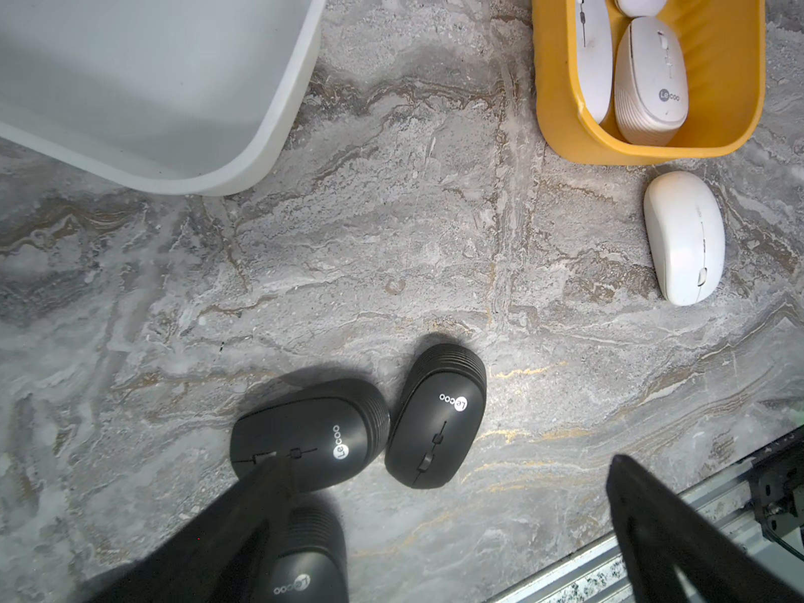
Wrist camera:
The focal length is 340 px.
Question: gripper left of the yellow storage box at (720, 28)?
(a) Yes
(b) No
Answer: a

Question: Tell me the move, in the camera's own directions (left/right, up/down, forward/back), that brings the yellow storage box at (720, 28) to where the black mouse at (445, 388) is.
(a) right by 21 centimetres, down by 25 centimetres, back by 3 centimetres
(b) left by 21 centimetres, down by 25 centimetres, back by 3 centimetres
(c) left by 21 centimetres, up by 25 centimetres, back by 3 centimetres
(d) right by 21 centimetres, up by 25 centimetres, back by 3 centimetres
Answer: b

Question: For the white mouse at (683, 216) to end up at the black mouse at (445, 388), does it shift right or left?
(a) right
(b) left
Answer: b

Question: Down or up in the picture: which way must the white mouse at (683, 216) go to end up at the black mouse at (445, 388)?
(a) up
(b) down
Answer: b

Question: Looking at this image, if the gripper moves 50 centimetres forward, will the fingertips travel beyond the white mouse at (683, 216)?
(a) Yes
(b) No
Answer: a

